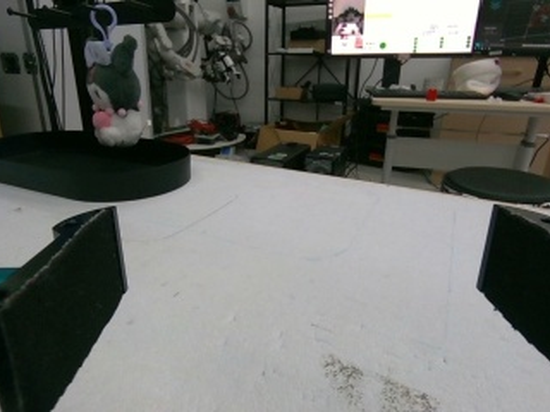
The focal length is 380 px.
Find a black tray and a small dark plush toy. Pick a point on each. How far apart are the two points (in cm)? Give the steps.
Black tray: pixel (136, 179), depth ≈ 36.9 cm
Small dark plush toy: pixel (112, 81), depth ≈ 41.7 cm
Difference in the image plane ≈ 12.1 cm
Depth difference = 41.7 − 36.9 = 4.8 cm
Distance = √(difference in the image plane² + depth difference²) = √(12.1² + 4.8²) = 13.0 cm
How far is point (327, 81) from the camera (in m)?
3.183
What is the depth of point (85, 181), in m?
0.363
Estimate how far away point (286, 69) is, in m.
3.295
